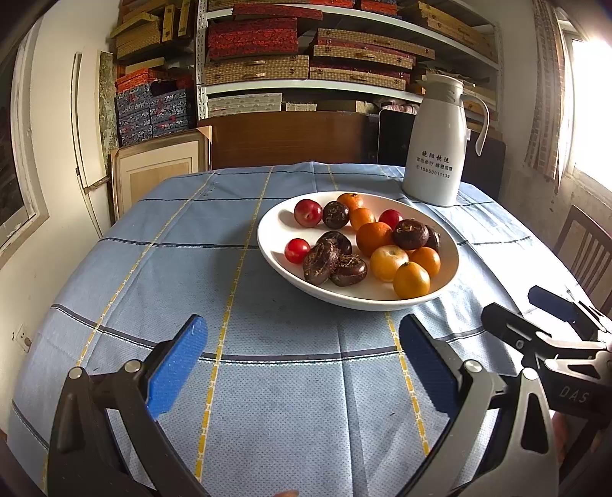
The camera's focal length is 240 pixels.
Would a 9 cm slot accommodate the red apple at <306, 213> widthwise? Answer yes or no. Yes.
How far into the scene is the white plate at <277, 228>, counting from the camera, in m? Roughly 0.310 m.
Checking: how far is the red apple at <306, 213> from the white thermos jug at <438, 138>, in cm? Roughly 33.9 cm.
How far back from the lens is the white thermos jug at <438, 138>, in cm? Roughly 39.0 cm.
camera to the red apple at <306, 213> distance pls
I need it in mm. Roughly 321 mm.
